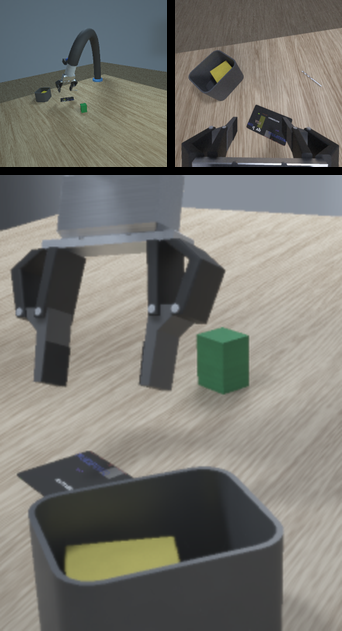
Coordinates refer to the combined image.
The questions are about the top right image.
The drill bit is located 16.7 centimeters from the end effector's fingertips.
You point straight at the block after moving 9.4 centimeters left and 9.1 centimeters up.
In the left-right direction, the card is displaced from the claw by 1.7 centimeters right.
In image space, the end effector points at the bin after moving up.
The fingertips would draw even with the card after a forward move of 5.7 centimeters.
